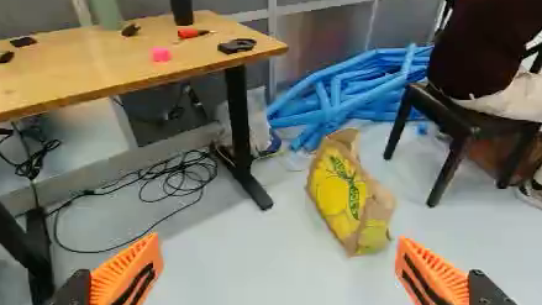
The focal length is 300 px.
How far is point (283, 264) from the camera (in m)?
1.160
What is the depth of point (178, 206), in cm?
139.6
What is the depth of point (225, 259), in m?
1.173
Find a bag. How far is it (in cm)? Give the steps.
Location: (356, 205)
Edge pixels: (322, 142), (378, 248)
Apparent span = √((378 - 322)² + (248 - 142)²) = 120 px
True span ≈ 49.6 cm
Depth = focal length · true span / apparent span = 300 · 49.6 / 120 = 124.0 cm
